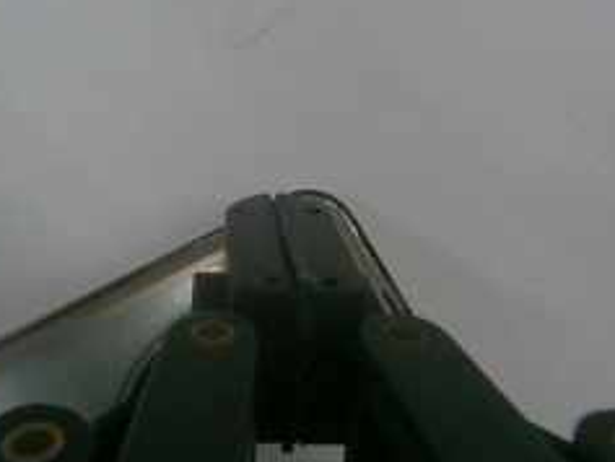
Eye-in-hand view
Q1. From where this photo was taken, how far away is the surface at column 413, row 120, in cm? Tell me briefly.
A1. The depth of the surface at column 413, row 120 is 12.8 cm.

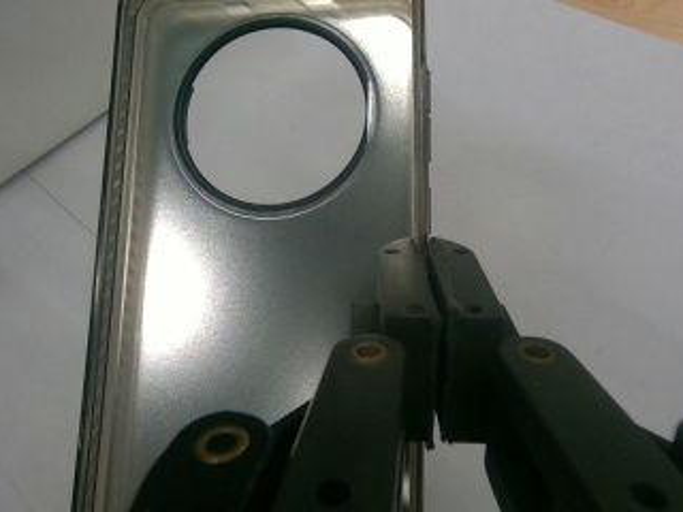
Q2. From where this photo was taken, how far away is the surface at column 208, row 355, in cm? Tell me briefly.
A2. The depth of the surface at column 208, row 355 is 10.0 cm.

